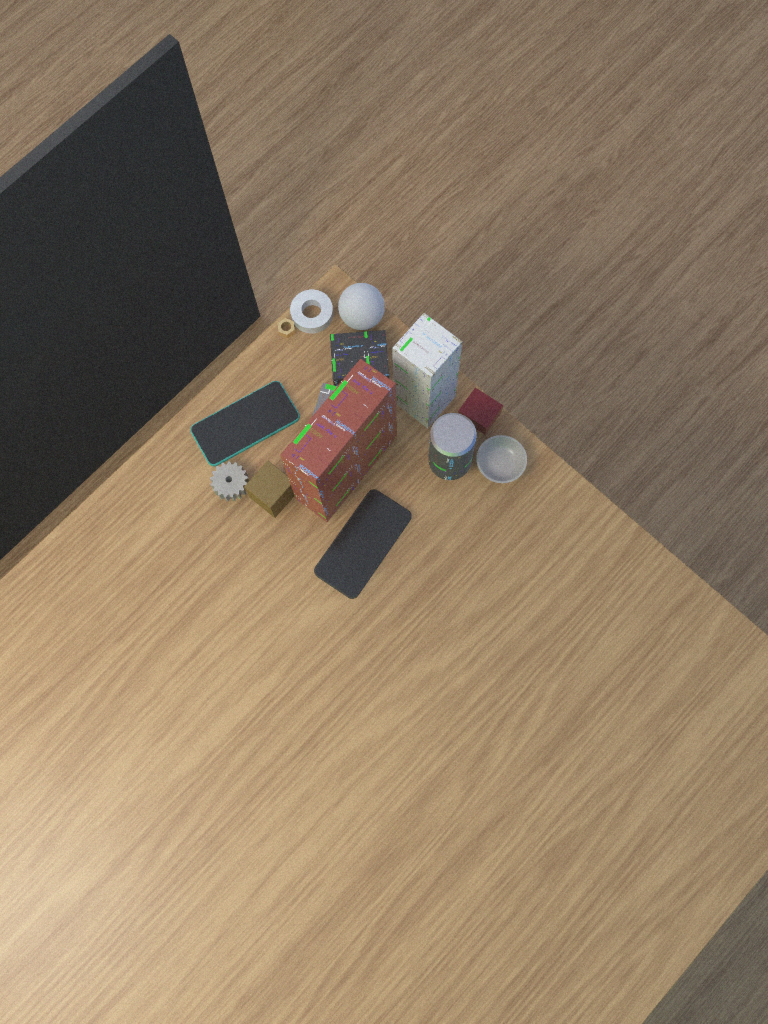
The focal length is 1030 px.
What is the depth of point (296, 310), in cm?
163.2
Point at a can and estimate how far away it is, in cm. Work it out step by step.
Position in the image: (451, 446)
Opposite edges: (429, 444), (473, 448)
Size in pixels = √((473 - 429)² + (448 - 444)²) = 44 px
True size ≈ 6.2 cm
Depth = focal length · true size / size in pixels = 1030 · 6.2 / 44 = 145.1 cm
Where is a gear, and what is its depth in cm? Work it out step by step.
Position in the image: (227, 476)
Opposite edges: (213, 490), (246, 473)
Size in pixels = √((246 - 213)² + (490 - 473)²) = 37 px
True size ≈ 5.6 cm
Depth = focal length · true size / size in pixels = 1030 · 5.6 / 37 = 155.9 cm
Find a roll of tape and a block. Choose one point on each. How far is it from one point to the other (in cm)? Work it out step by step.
Roll of tape: at (307, 301), depth ≈ 163.9 cm
Block: at (481, 410), depth ≈ 156.9 cm
Difference in the image plane ≈ 32.6 cm
Depth difference = 163.9 - 156.9 = 7.0 cm
Straight-line distance = √(difference in the image plane² + depth difference²) = √(32.6² + 7.0²) = 33.3 cm
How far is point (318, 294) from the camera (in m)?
1.639
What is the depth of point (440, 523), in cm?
155.4
